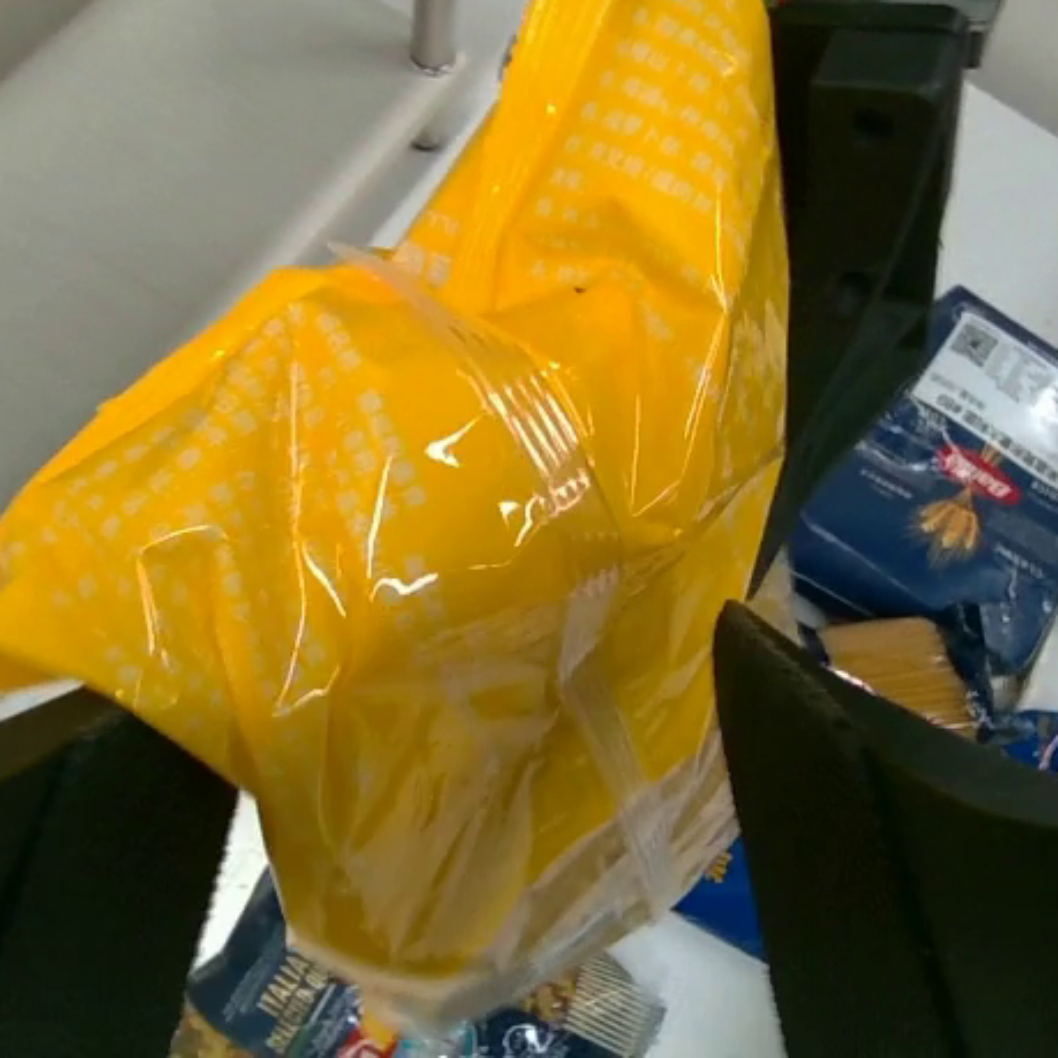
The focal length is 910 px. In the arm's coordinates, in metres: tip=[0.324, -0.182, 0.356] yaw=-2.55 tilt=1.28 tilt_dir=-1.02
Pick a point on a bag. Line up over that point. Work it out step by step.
Bag: at (406, 545)
Where the gripper would land: (484, 614)
Error right in the image ≈ -0.013 m
Error up in the image ≈ -0.005 m, after correcting for the viewing angle (in raw pixels, the point is above the landing spot)
Image right, in the arm's axes = (cos(yaw), sin(yaw)) = (cos(-2.55), sin(-2.55)) = (-0.830, -0.558)
Image up, in the arm's axes = (-sin(yaw), cos(yaw)) = (0.558, -0.830)
Move = error right × image right + error up × image up = -0.013 × (-0.830, -0.558) + (-0.005) × (0.558, -0.830) = (0.008, 0.011) m
New position = tip + move = (0.324, -0.182) + (0.008, 0.011) = (0.332, -0.171) m
Length of the move = √(0.008² + 0.011²) = 0.014 m
Lined up already (within 0.02 m)? 0.014 < 0.02, so yes
